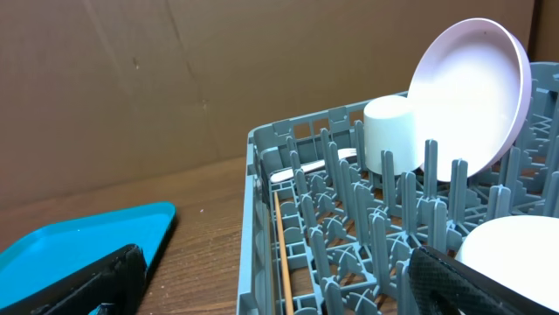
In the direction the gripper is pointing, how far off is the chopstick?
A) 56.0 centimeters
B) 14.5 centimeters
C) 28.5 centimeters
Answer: C
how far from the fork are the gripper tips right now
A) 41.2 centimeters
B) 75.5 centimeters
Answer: A
